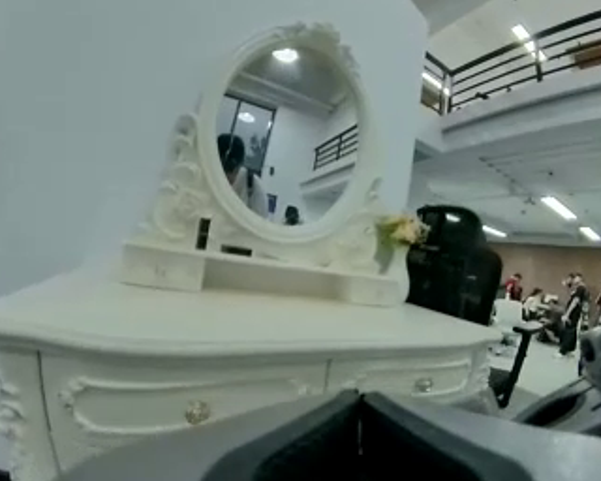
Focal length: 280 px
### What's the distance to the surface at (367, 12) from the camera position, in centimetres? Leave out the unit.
89.4

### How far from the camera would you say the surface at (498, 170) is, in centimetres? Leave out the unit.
334.3

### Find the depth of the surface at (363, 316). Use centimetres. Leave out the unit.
62.0

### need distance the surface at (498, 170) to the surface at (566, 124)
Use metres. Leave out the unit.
1.716

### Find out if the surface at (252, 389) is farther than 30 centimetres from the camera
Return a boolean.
true

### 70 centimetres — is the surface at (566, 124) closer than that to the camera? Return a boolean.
false

